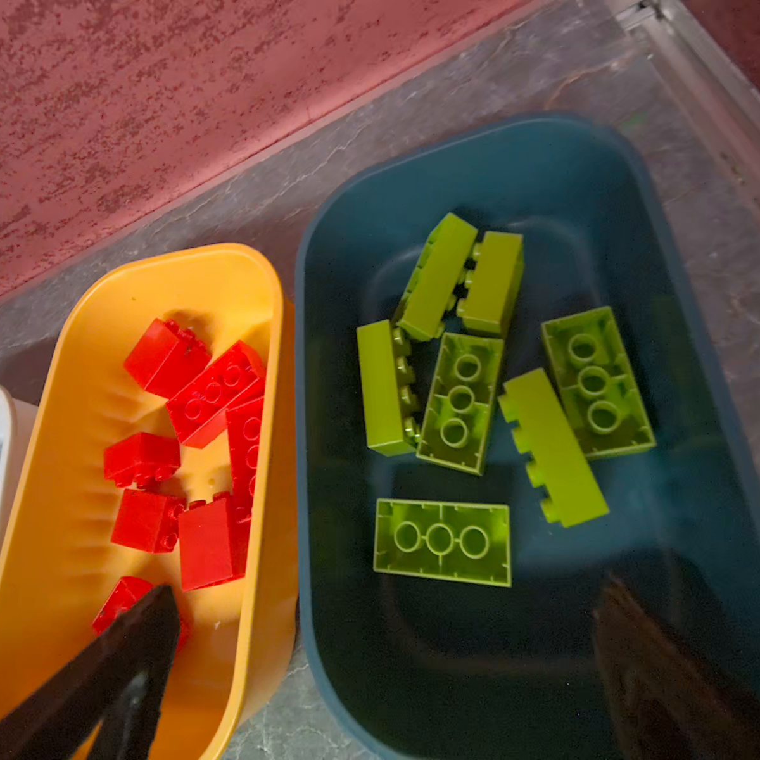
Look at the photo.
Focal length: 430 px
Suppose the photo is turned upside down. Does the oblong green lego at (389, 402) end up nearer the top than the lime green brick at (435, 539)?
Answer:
no
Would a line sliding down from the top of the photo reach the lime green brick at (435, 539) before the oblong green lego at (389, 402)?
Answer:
no
